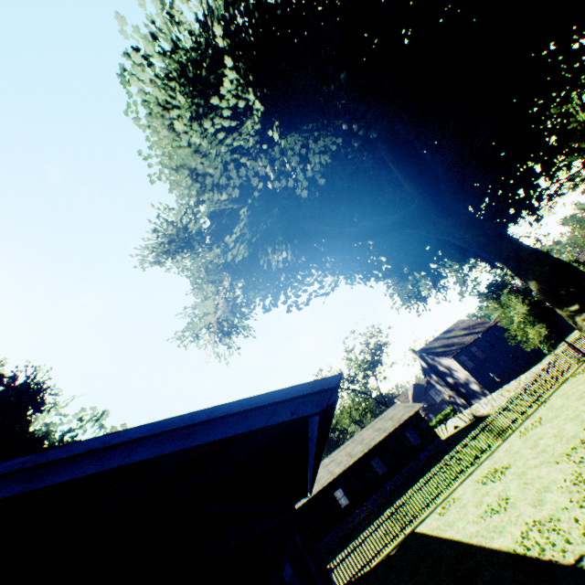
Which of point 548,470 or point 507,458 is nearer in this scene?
point 548,470

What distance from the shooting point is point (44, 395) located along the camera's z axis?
1569cm

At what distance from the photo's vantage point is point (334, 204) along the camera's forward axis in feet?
86.6

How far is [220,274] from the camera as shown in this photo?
961 inches

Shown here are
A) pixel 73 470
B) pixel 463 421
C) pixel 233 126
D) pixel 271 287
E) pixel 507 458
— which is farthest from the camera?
pixel 463 421

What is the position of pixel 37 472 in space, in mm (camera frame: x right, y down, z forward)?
(-1755, 1234, 2010)

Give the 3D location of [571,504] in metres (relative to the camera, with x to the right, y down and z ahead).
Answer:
(7.74, 5.87, 8.11)

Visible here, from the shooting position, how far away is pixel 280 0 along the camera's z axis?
13008 millimetres

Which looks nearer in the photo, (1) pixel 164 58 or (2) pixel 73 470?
(2) pixel 73 470

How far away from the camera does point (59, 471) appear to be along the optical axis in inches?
79.0

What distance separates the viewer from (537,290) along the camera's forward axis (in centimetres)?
1736

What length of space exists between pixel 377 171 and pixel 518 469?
65.8 feet

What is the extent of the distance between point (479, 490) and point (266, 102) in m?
19.9

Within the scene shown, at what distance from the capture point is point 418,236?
83.1 feet

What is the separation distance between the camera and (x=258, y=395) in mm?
2168

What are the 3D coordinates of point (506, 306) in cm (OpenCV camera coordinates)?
(1556, 103, 2123)

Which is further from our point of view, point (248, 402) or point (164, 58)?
point (164, 58)

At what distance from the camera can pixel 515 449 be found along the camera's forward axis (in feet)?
50.0

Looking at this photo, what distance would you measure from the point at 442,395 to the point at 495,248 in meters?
39.0

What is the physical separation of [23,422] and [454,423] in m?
43.5

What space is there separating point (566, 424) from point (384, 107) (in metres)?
18.2

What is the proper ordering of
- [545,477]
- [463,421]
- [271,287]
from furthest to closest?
[463,421] → [271,287] → [545,477]

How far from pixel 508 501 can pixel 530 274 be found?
491 inches
